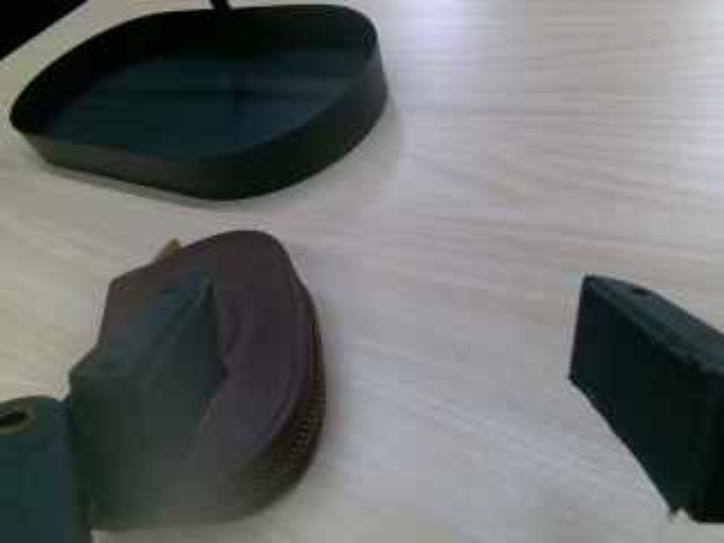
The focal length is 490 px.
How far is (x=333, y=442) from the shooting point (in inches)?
6.59

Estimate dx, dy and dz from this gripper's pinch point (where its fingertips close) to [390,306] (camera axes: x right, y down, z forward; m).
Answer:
(0.005, 0.008, 0.084)

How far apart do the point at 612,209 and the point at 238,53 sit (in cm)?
29.6

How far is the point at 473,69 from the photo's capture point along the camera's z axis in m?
0.286

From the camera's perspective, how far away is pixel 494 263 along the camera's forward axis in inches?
7.76

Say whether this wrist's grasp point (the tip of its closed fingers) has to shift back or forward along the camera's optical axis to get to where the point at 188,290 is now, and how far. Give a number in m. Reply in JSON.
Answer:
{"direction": "back", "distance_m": 0.022}

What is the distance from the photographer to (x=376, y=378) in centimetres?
17.8

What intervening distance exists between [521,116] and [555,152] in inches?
1.33

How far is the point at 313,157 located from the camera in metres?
0.253

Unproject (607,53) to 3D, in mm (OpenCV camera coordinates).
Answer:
(132, -117, 264)

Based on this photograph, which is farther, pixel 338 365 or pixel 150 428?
pixel 338 365

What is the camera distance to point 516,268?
193 millimetres

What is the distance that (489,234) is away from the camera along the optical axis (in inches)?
8.15

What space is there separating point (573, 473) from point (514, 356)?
0.135ft

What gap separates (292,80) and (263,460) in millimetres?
259

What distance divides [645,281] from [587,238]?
0.089ft

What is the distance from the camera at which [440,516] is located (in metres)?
0.145

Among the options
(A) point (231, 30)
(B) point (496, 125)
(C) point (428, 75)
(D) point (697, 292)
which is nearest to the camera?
(D) point (697, 292)

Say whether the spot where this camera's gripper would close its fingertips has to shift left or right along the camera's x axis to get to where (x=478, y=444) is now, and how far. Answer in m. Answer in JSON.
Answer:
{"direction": "right", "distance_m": 0.030}

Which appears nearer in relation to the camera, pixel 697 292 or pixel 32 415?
pixel 32 415

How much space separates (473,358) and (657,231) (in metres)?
0.087

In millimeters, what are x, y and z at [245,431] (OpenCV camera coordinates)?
(-35, 48, 147)

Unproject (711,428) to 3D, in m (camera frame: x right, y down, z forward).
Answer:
(0.046, 0.021, 0.065)

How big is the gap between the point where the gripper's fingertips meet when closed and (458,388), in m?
0.070

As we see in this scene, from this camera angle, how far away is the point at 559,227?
0.657 feet

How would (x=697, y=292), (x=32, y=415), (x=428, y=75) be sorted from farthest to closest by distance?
(x=428, y=75)
(x=697, y=292)
(x=32, y=415)
